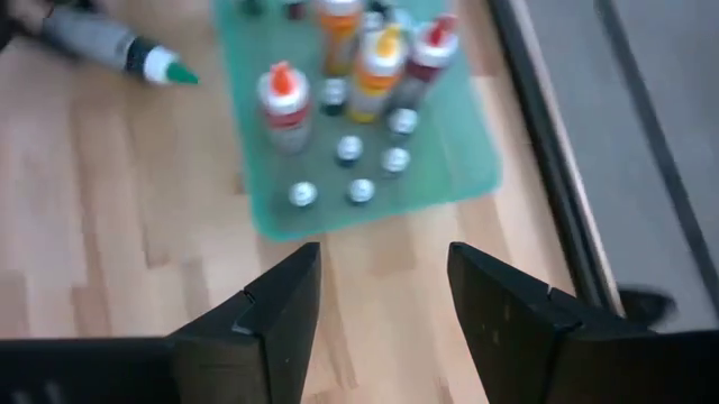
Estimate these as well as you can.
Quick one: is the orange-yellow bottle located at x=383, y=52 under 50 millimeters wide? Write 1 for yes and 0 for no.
1

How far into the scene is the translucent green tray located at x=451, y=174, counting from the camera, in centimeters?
34.1 centimeters

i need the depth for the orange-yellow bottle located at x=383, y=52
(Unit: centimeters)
24.4 centimeters

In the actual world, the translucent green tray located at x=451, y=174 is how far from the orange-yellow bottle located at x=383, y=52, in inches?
5.5 inches

